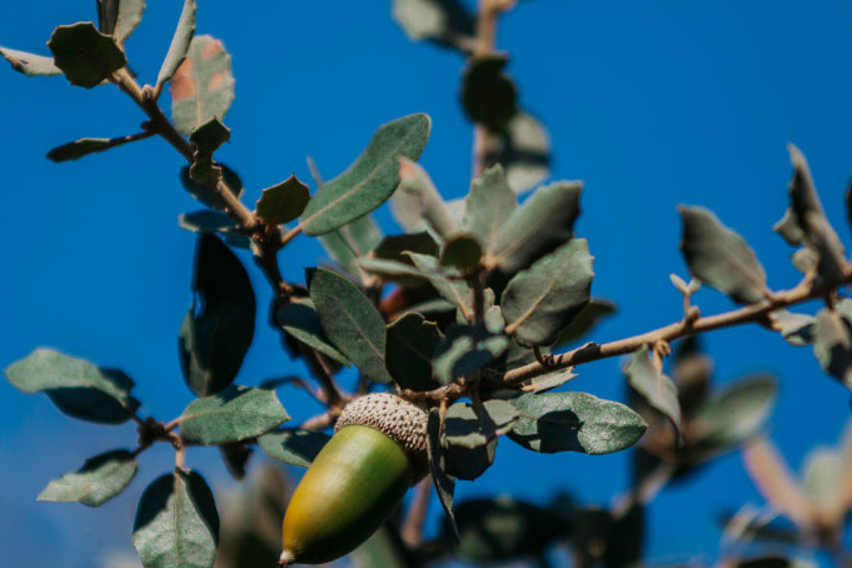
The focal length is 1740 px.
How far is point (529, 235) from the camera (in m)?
0.240
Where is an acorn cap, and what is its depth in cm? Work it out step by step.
Location: (393, 424)
Opposite edges: (354, 399), (428, 447)
Apparent span = √((428 − 354)² + (447 − 399)²) = 88 px
True span ≈ 1.3 cm
Distance = focal length × true span ÷ apparent span = 1740 × 1.3 ÷ 88 = 25.7 cm
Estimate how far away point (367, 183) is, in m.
0.249
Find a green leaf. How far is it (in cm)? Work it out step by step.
Location: (217, 318)
Opposite edges: (209, 393), (223, 243)
Apparent span = √((223 − 209)² + (393 − 243)²) = 151 px
True span ≈ 2.4 cm
Distance = focal length × true span ÷ apparent span = 1740 × 2.4 ÷ 151 = 27.7 cm
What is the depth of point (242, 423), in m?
0.256
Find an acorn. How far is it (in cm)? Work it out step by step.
Location: (355, 478)
Opposite edges: (289, 566), (412, 402)
Apparent span = √((412 − 289)² + (566 − 402)²) = 205 px
True span ≈ 2.9 cm
Distance = focal length × true span ÷ apparent span = 1740 × 2.9 ÷ 205 = 24.6 cm
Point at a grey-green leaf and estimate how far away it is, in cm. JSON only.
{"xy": [177, 537], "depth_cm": 25.6}
